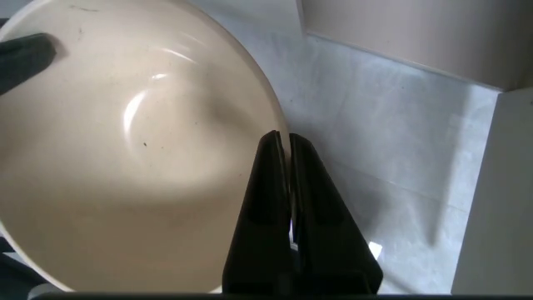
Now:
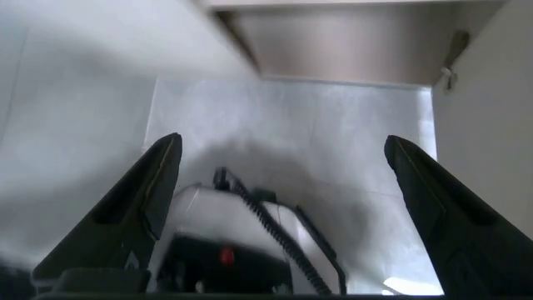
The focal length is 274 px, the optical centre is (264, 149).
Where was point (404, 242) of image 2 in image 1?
[409, 236]
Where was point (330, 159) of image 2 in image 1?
[354, 140]
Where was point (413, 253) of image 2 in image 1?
[416, 249]
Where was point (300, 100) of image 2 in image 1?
[335, 66]
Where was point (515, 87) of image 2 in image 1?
out of view
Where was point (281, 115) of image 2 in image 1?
[309, 79]
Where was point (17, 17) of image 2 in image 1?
out of view
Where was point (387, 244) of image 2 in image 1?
[393, 236]
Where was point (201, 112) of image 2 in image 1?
hidden
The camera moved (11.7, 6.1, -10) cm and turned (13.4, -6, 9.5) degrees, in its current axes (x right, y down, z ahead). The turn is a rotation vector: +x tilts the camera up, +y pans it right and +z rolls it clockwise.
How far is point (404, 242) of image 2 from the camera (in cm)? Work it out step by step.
Match in image 1: (409, 236)
Lens distortion: small
With the camera's turn undone = (409, 236) rotated by (-13.4, 6, -9.5) degrees = (487, 289)
Shift in x = 487 − 404 = 83 px
Pixels from centre = 487 − 264 = 223 px
Depth = (focal length × move right − pixels from centre × move ahead) / shift = (274 × 11.7 − 223 × (-10)) / 83 = (3205.8 − (-2230)) / 83 = 5435.8 / 83 = 65.5 cm
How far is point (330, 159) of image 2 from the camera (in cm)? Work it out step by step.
Match in image 1: (354, 140)
Lens distortion: small
With the camera's turn undone = (354, 140) rotated by (-13.4, 6, -9.5) degrees = (391, 187)
Shift in x = 391 − 330 = 61 px
Pixels from centre = 391 − 264 = 127 px
Depth = (focal length × move right − pixels from centre × move ahead) / shift = (274 × 11.7 − 127 × (-10)) / 61 = (3205.8 − (-1270)) / 61 = 4475.8 / 61 = 73.4 cm
